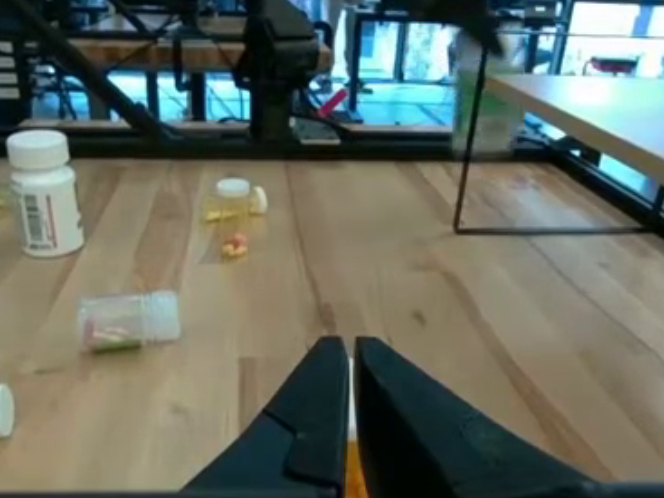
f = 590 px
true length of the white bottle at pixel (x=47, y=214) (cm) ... 10.1
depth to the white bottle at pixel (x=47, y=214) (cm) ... 46.6
